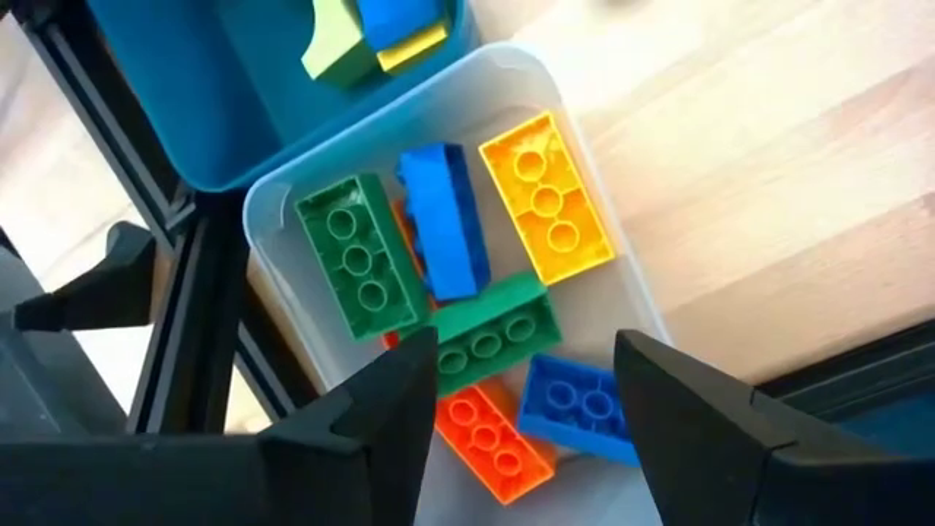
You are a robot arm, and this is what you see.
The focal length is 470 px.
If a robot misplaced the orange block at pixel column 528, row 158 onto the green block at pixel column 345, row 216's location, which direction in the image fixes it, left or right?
right
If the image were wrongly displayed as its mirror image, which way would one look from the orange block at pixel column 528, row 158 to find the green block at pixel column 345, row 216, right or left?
right
